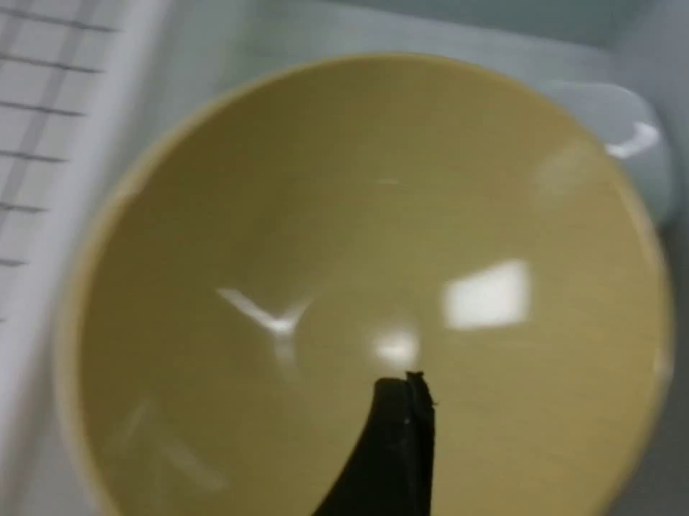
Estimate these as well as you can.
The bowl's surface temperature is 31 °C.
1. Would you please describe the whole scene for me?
A glossy yellow bowl fills most of the slightly blurry view, with bright reflections on its inner surface. A dark, pointed shape, likely part of the gripper, reaches in from the bottom edge. Around the bowl are pale grey surfaces, with a white area crossed by dark grid lines on the left and a rounded, shiny, pale object partly hidden at the upper right.
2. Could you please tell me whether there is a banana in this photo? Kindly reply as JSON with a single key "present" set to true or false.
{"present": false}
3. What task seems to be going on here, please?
Possibly reaching for or handling a bowl
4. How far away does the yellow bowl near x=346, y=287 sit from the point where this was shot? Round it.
It's about 13 inches away.
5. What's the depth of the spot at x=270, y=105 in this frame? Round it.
Estimated at 11 inches.
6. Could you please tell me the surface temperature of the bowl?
31 °C
